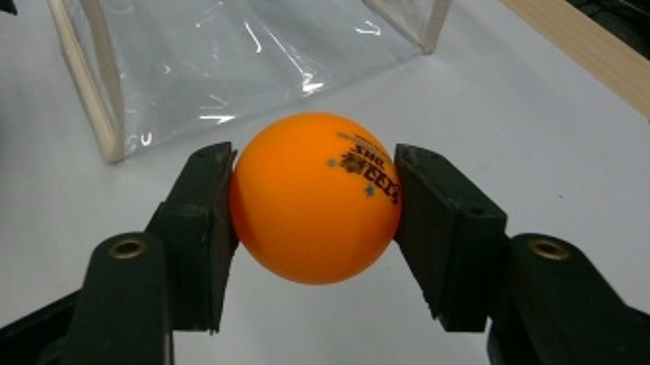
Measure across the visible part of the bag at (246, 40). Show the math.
Real span ≈ 27.0 cm
Opposite edges: (63, 40), (435, 40)
Span in the image = 435 - 63 = 372 px
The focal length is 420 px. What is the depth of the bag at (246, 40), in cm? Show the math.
Distance = focal length × real span / span in the image = 420 × 27.0 / 372 = 30.5 cm
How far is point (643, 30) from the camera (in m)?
1.394
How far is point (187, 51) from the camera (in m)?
0.304
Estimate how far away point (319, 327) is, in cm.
20.4
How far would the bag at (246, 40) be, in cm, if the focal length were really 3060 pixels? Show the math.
Distance = focal length × real span / span in the image = 3060 × 27.0 / 372 = 222.1 cm
